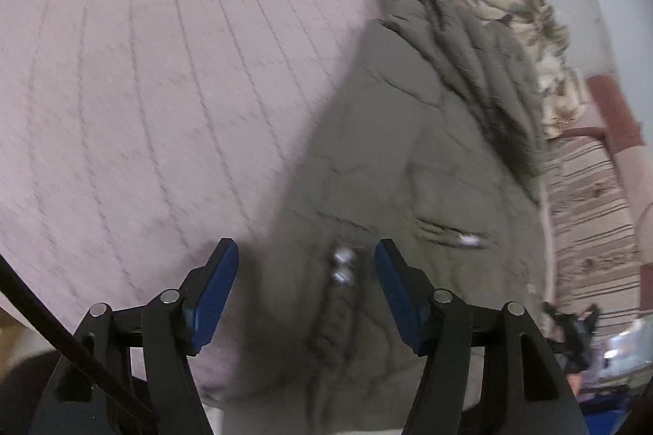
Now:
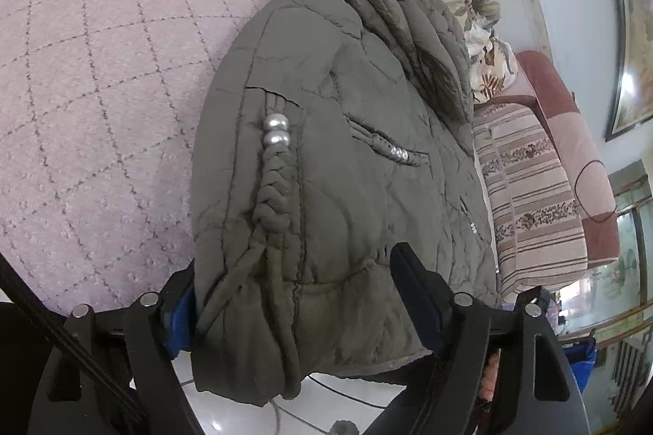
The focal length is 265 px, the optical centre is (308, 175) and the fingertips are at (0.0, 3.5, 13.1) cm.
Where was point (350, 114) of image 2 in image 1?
[422, 216]
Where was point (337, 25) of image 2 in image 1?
[417, 98]
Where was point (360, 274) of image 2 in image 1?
[394, 374]
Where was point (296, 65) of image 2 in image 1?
[372, 173]
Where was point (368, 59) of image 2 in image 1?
[446, 132]
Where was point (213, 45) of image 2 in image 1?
[288, 146]
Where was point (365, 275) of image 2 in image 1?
[399, 374]
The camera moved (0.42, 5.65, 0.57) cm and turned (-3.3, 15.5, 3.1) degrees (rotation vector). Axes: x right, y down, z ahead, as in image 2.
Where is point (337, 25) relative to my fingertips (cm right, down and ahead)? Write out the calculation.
In image 1: (417, 98)
Lens distortion: too large to triangulate
Depth ≈ 21.3 cm
Right of the camera ≈ 2.7 cm
Down from the camera ≈ -13.6 cm
From the fingertips = (right, down, depth) - fingertips = (2.7, -13.6, 21.3) - (0.0, 3.5, 13.1) = (2.7, -17.1, 8.2) cm
If I closed now, would that point be between the fingertips? no
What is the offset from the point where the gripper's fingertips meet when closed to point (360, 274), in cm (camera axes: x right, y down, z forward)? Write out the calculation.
In image 1: (394, 374)
Lens distortion: too large to triangulate
Depth ≈ 11.7 cm
Right of the camera ≈ 2.4 cm
Down from the camera ≈ 4.7 cm
From the fingertips = (right, down, depth) - fingertips = (2.4, 4.7, 11.7) - (0.0, 3.5, 13.1) = (2.4, 1.2, -1.4) cm
If I closed now, would that point be between the fingertips? maybe
